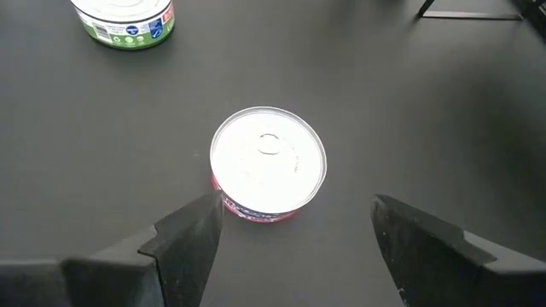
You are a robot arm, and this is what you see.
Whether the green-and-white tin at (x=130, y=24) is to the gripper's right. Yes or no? No.
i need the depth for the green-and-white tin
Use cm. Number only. 23.6
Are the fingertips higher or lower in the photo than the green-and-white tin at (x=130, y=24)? Lower.
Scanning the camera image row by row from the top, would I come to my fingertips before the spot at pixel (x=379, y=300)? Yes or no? Yes.
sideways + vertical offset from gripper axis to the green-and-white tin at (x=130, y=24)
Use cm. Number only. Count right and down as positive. [-13.5, -7.9]
